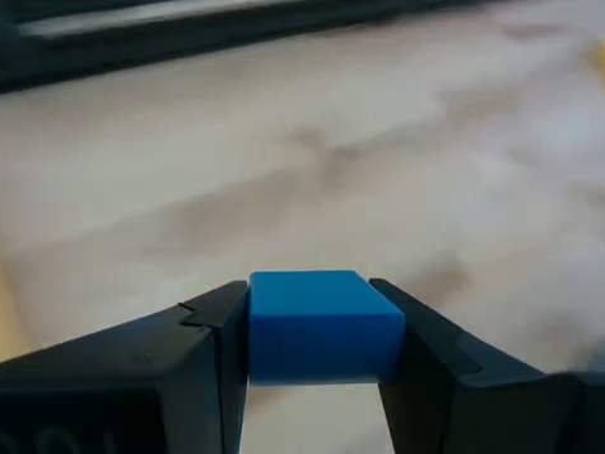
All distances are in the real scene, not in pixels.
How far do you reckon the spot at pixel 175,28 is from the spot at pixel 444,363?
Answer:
Approximately 27.9 centimetres.
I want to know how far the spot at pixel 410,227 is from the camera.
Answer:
Approximately 30.6 centimetres.
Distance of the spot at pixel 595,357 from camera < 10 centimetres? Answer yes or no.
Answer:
No.
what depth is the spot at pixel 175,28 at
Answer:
Approximately 27.1 centimetres.
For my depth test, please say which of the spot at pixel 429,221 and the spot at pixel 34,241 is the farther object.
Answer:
The spot at pixel 429,221.
